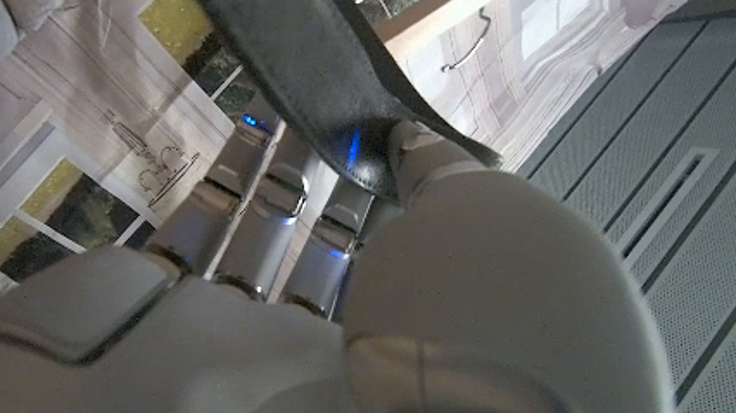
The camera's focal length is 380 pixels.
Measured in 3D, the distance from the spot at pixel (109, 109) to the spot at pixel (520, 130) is 2.7 feet.
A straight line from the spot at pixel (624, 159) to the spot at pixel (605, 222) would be 1.0 feet long.
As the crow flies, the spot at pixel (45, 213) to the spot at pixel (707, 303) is 5.4 feet.
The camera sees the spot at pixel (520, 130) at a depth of 3.0 feet.
